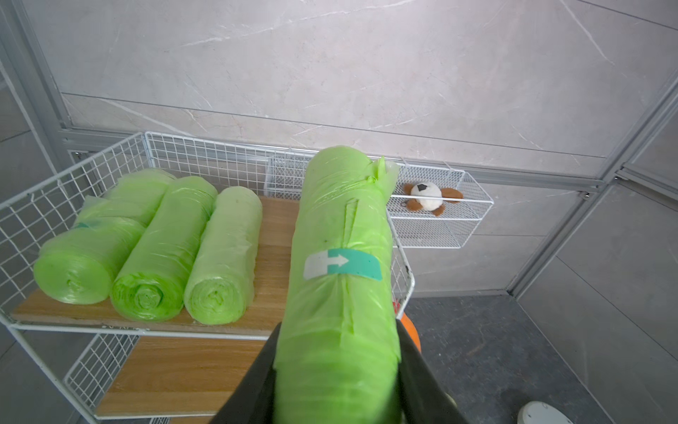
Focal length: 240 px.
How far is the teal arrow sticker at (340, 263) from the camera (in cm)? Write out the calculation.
True size ≈ 2.8 cm
Endpoints: (304, 263), (380, 265)
Apparent size = √((380 − 304)² + (265 − 263)²) = 76 px
Distance = focal length × true size ÷ apparent size = 240 × 2.8 ÷ 76 = 8.8 cm
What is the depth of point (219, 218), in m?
0.22
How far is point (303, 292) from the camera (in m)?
0.08
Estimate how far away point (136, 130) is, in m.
0.42
